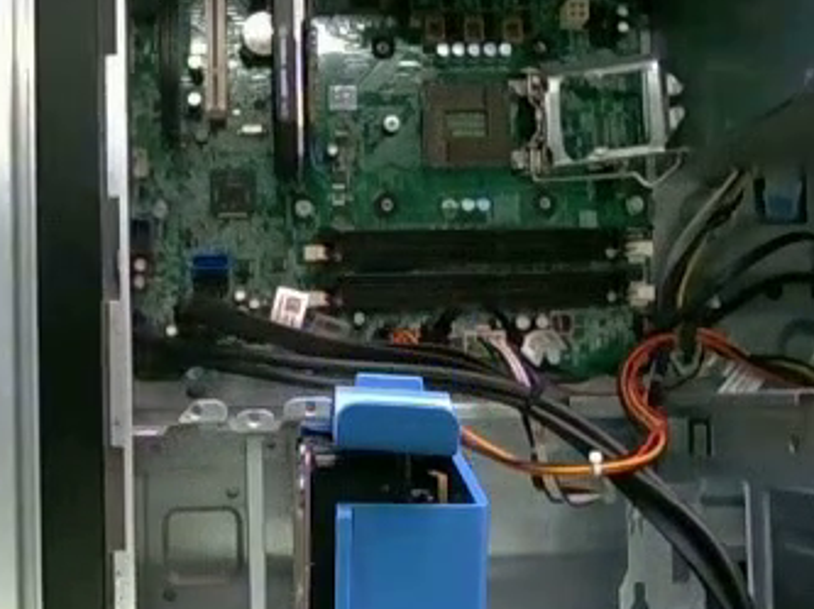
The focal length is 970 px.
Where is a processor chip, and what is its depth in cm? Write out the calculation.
Pixel: (465, 116)
Endpoints: (424, 124), (509, 124)
Size in pixels = 509 - 424 = 85 px
Actual size: about 4.0 cm
Depth = focal length * actual size / size in pixels = 970 * 4.0 / 85 = 45.6 cm
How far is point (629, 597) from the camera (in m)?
0.408
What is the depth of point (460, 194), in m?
0.452
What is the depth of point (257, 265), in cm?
44.7
